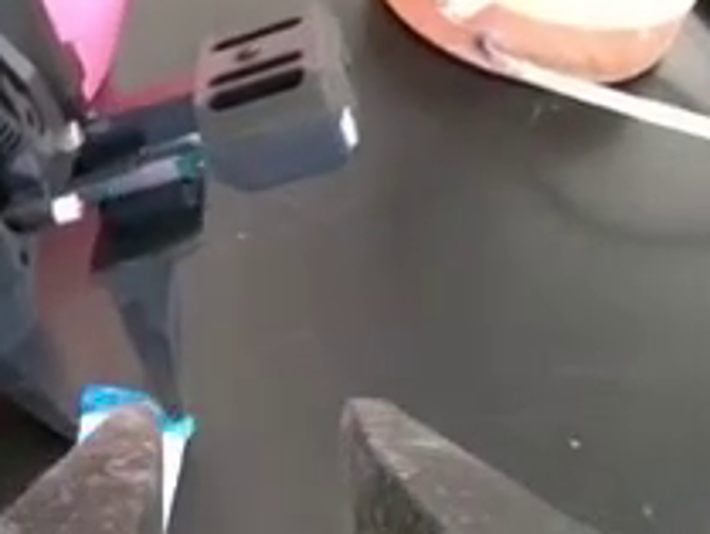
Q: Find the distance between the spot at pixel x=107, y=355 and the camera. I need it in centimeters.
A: The camera is 32.8 centimeters from the spot at pixel x=107, y=355.
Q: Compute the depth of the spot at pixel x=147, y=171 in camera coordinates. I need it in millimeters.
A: About 265 millimeters.
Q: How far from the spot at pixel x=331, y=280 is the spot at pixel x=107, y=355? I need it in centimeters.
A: It's about 8.8 centimeters.
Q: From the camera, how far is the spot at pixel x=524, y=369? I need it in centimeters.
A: Somewhere near 37.6 centimeters.
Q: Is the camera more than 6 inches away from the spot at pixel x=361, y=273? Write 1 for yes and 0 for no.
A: 1
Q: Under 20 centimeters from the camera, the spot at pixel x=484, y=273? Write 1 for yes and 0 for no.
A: 0
